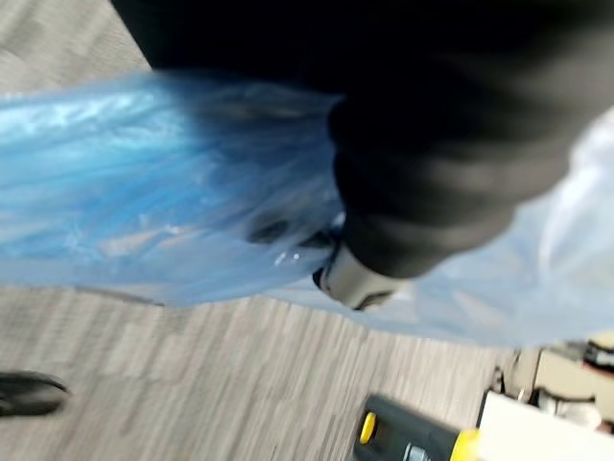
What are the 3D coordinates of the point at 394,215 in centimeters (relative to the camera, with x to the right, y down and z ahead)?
(1.6, -0.7, 6.1)

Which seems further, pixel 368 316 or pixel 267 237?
pixel 368 316

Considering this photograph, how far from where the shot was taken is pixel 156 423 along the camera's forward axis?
27.55 inches

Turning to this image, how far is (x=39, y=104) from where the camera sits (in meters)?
0.067

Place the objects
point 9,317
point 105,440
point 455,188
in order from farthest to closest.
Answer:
point 105,440, point 9,317, point 455,188

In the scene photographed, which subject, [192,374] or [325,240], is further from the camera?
[192,374]

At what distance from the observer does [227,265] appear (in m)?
0.113

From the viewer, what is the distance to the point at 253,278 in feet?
0.394

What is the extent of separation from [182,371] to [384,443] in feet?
3.503

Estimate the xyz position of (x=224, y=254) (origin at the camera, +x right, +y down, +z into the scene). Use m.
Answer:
(-0.032, 0.003, 0.108)

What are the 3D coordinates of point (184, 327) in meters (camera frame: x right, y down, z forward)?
(-0.303, 0.188, 0.706)

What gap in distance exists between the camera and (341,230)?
8.5 centimetres

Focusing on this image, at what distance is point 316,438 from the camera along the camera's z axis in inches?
47.19

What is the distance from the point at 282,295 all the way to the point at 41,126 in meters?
0.090

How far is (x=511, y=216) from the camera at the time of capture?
0.060 meters

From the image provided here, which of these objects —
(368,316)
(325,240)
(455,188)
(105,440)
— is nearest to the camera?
(455,188)

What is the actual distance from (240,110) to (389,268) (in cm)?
5.4

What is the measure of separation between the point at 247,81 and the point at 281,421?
114.1cm

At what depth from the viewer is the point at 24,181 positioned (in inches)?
2.77

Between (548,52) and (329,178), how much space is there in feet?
0.177

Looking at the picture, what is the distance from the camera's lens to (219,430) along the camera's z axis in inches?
33.00

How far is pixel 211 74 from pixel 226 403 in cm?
93.2
